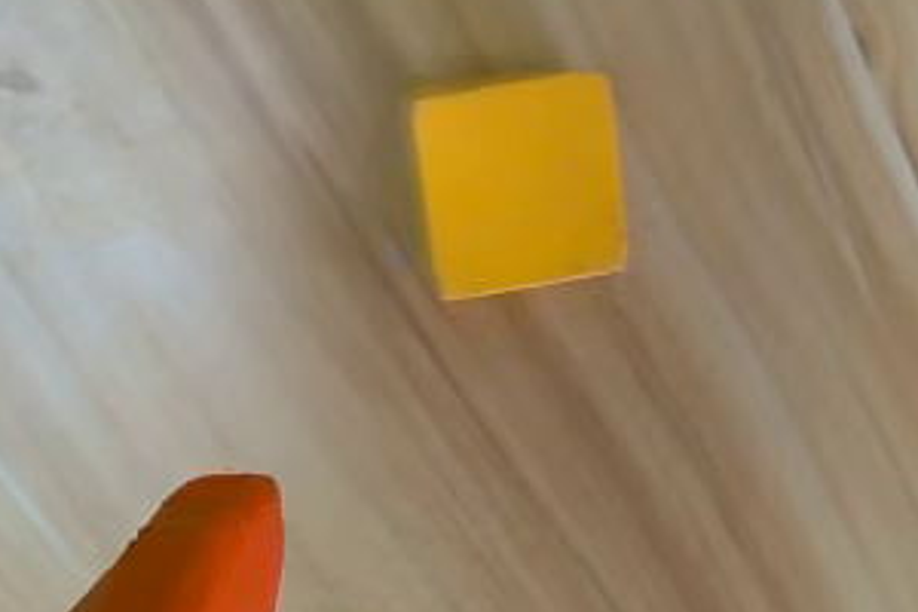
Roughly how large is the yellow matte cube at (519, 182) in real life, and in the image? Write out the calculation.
Physical size ≈ 3.9 cm
Opposite edges: (505, 82), (534, 285)
Size in pixels = √((534 − 505)² + (285 − 82)²) = 205 px
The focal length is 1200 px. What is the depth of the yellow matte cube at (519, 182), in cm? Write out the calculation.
Distance from the camera = focal length × physical size ÷ size in pixels = 1200 × 3.9 ÷ 205 = 22.8 cm
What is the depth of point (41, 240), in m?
0.254
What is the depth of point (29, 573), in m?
0.278
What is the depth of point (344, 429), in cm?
28.2
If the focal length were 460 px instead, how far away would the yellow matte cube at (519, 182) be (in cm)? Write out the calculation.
Distance from the camera = focal length × physical size ÷ size in pixels = 460 × 3.9 ÷ 205 = 8.8 cm
